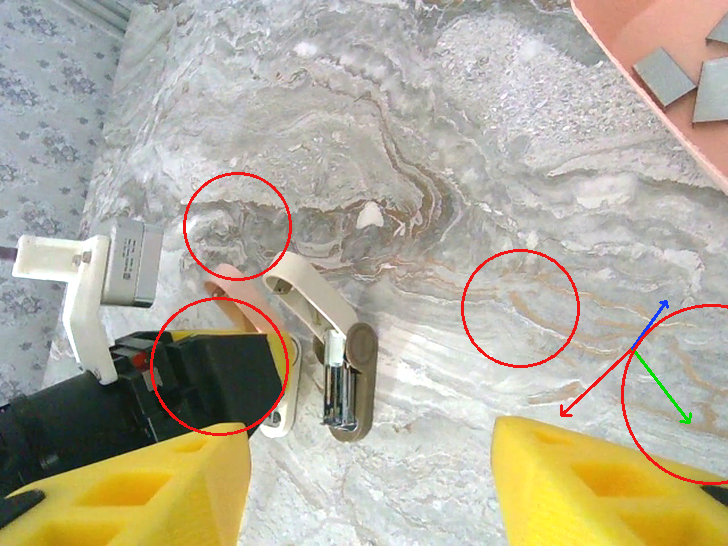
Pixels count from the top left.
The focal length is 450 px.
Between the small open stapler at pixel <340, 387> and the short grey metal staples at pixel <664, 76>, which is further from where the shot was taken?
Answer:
the small open stapler
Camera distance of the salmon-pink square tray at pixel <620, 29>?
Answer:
approx. 203 millimeters
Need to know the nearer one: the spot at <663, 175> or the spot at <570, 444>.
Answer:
the spot at <570, 444>
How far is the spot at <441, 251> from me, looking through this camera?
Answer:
approx. 242 millimeters
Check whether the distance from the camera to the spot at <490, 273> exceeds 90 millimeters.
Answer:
yes
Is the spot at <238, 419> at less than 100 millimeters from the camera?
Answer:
no
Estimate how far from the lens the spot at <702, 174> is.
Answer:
approx. 174 millimeters
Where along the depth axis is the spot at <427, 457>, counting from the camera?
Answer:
approx. 222 millimeters
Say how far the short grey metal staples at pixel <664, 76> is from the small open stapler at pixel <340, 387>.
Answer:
approx. 210 millimeters
